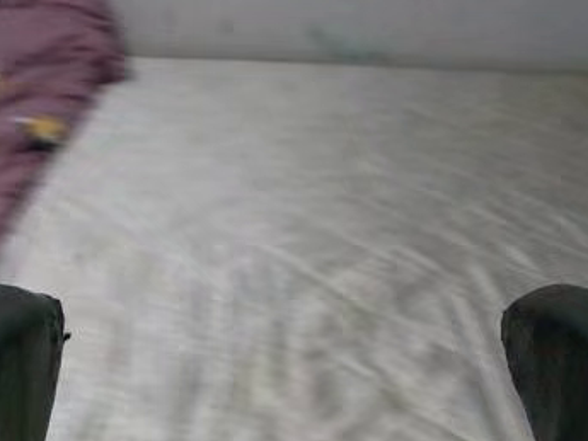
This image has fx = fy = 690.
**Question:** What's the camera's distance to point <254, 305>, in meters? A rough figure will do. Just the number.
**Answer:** 0.72

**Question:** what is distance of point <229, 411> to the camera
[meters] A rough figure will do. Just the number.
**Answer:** 0.59

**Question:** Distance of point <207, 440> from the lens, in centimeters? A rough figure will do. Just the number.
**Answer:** 56

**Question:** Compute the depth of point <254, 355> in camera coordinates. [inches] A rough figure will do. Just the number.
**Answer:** 26

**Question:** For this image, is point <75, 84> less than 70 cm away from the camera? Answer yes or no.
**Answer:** no

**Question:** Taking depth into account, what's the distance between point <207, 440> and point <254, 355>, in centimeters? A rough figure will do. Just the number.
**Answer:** 11

